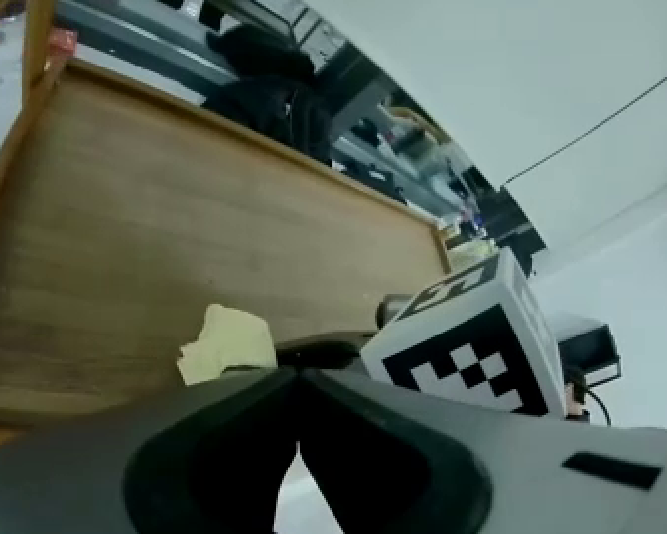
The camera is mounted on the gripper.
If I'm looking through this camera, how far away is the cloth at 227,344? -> 20cm
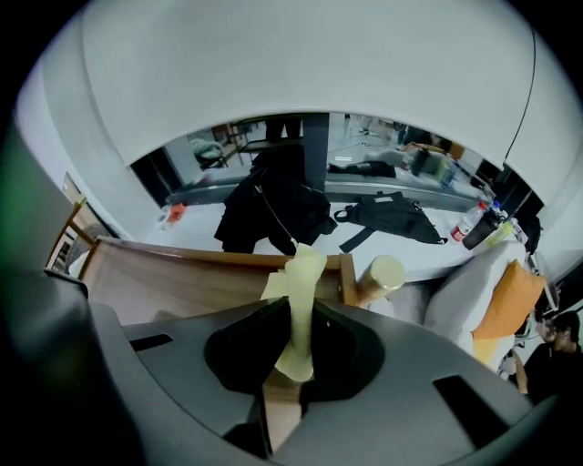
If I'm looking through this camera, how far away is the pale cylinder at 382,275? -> 8cm
